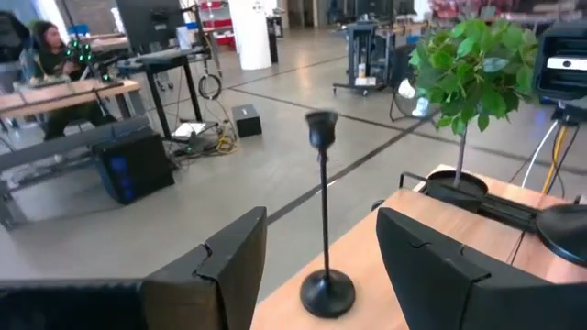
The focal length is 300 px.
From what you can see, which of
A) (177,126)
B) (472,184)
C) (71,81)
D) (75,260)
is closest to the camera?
(472,184)

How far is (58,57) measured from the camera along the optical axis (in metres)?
2.46

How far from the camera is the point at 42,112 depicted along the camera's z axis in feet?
6.89

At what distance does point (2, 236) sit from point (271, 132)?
2423mm

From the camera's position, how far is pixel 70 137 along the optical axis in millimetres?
2280

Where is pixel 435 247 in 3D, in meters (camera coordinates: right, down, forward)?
(0.034, 0.020, 0.073)

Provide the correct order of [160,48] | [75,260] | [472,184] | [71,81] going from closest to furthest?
[472,184], [75,260], [71,81], [160,48]

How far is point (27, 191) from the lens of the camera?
107.57 inches

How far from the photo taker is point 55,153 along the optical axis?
2.25 m

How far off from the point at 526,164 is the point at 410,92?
141.8 cm

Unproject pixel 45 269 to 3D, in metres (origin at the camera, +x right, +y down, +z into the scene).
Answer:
(-1.599, 0.655, 1.872)

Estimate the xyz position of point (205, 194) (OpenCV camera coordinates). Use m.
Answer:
(-0.746, 0.227, 2.447)

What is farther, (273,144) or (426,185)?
(273,144)

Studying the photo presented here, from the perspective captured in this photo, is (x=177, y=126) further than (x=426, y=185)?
Yes

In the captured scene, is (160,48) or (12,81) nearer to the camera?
(12,81)

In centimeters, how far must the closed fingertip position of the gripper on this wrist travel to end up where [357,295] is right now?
30.1

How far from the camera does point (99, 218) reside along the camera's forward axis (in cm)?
228.8

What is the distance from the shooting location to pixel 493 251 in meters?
0.41

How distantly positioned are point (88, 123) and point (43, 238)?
0.97 m

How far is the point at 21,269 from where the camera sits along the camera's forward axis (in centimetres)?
189.2

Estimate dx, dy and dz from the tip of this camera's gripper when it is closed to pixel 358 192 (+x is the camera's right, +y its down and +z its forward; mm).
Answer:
(457, 169, 2144)

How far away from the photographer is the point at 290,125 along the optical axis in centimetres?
349.8

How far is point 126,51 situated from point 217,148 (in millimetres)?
1317

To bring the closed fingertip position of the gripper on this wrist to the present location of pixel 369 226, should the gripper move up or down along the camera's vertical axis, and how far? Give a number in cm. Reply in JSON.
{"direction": "down", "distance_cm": 7.7}

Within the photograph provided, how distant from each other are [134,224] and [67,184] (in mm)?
1151

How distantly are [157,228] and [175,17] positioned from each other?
208.7 cm

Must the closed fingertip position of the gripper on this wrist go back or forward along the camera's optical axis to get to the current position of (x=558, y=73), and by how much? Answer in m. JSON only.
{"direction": "forward", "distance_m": 0.163}
